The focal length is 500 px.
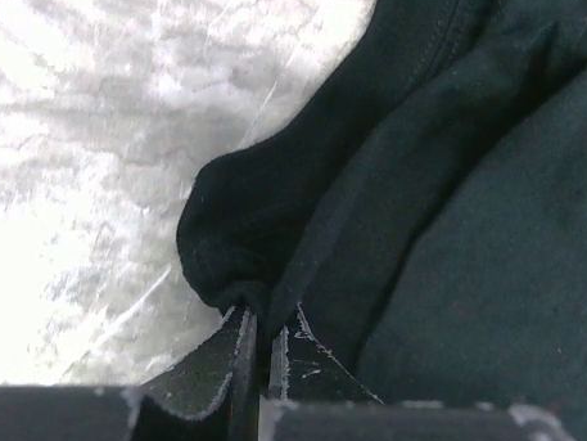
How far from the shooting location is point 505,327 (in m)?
0.170

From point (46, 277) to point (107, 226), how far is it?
21 mm

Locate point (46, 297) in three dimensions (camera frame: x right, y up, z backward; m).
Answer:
(-0.069, -0.022, -0.139)

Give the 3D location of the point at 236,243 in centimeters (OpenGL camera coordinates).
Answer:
(-1.7, -0.7, -14.9)

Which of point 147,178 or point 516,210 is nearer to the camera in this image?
point 147,178

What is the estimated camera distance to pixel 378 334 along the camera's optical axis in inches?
6.36

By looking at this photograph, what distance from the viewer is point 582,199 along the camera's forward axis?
16.7 centimetres

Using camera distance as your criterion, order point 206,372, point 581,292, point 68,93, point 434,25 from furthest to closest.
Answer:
point 581,292 > point 434,25 > point 68,93 > point 206,372

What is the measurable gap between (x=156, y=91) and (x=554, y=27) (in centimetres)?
12.3

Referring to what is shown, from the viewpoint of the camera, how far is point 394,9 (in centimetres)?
15.0

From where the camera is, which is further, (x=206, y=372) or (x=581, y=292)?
(x=581, y=292)

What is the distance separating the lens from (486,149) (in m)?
0.162

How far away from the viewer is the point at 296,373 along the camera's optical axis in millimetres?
85

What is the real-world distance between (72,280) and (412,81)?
4.52 inches

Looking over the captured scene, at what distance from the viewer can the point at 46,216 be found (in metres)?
0.135

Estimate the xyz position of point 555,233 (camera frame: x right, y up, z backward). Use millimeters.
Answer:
(88, -4, -169)

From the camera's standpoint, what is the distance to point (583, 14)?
0.163 meters

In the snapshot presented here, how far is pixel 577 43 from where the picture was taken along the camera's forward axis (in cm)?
16.0

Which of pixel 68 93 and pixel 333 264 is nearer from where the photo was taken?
pixel 68 93

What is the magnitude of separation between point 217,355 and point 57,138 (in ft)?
0.252

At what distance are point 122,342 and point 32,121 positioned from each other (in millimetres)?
66

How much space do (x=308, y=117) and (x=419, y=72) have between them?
3.6cm

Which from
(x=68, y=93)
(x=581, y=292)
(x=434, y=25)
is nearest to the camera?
(x=68, y=93)
